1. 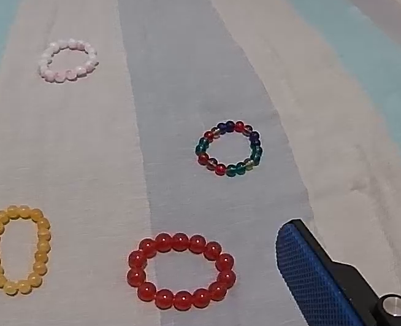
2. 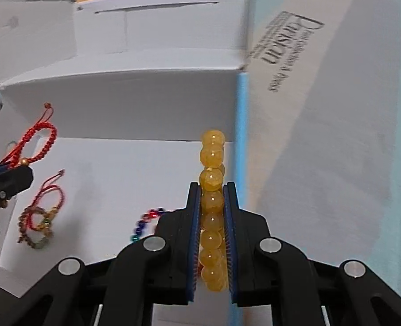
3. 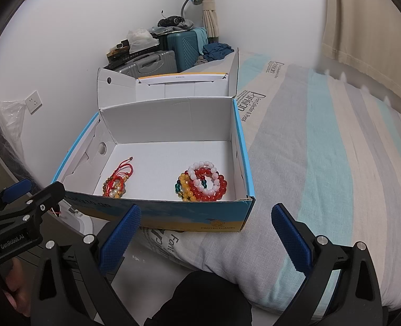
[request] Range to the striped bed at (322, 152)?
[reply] about 0.349 meters
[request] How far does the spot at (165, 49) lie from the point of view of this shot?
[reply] about 0.891 meters
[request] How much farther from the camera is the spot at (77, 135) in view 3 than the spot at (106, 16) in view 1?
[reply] 0.306 meters
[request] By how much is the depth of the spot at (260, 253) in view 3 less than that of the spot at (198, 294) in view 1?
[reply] 0.045 meters
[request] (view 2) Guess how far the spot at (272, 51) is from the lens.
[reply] about 0.436 meters
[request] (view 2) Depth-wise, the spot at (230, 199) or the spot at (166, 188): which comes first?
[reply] the spot at (230, 199)
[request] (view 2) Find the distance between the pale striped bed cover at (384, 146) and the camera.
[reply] about 0.309 meters
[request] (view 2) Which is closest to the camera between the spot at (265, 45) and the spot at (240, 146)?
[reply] the spot at (240, 146)
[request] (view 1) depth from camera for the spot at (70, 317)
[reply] about 0.238 meters
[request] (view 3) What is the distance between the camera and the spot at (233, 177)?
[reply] about 0.323 meters
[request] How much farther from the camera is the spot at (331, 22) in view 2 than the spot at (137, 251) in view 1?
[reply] 0.197 meters
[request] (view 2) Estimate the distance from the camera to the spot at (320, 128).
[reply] about 0.338 meters
